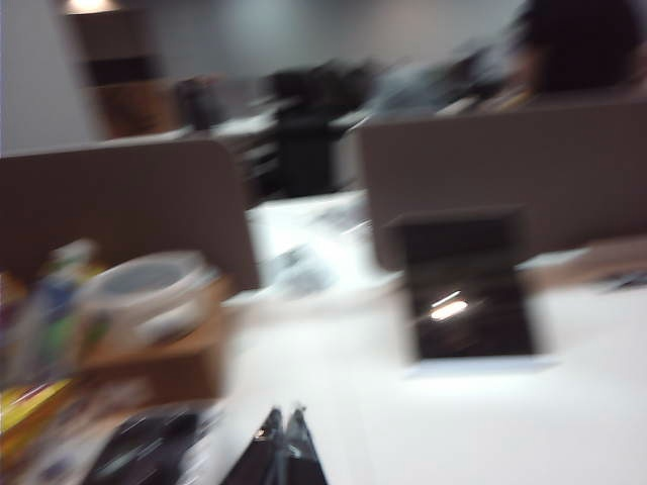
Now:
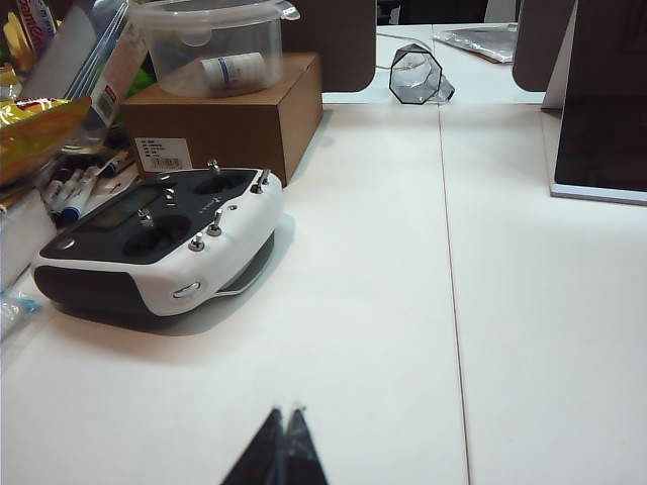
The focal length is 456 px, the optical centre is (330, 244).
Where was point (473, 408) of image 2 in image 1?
out of view
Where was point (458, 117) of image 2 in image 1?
[335, 305]
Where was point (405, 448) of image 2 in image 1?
out of view
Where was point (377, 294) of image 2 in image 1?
out of view
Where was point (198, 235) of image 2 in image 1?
out of view
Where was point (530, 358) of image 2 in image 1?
out of view
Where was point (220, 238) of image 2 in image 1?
out of view
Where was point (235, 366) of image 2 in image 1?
out of view
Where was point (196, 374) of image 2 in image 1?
out of view
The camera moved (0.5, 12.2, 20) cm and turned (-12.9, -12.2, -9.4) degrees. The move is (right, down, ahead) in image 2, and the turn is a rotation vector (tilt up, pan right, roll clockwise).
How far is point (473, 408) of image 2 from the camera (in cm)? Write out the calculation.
In image 1: out of view, so can't triangulate
Estimated depth ≈ 27.4 cm
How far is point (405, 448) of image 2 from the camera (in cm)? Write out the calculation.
In image 1: out of view, so can't triangulate
Estimated depth ≈ 25.4 cm
